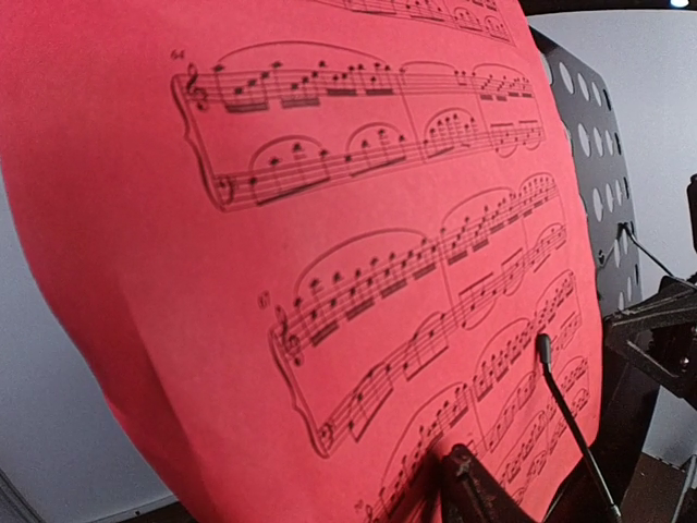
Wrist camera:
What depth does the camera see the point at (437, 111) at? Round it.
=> The camera depth at the point at (437, 111) is 10 cm.
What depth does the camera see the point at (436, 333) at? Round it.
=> The camera depth at the point at (436, 333) is 9 cm.
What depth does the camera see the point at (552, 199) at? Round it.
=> The camera depth at the point at (552, 199) is 15 cm.
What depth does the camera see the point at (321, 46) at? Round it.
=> The camera depth at the point at (321, 46) is 7 cm.
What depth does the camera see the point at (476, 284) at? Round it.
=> The camera depth at the point at (476, 284) is 10 cm.
